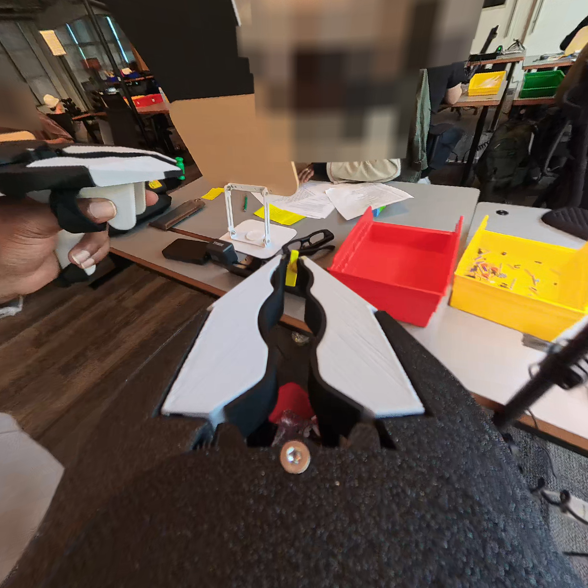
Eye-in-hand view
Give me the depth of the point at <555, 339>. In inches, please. Maybe 20.9 inches.
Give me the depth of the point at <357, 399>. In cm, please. That's 6.7 centimetres.
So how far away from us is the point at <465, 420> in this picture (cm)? About 6.3 centimetres from the camera.
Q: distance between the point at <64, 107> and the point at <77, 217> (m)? They're about 6.595 metres apart.
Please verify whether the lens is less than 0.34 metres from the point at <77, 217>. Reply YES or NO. YES
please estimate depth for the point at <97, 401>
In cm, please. That's 136.2 centimetres.
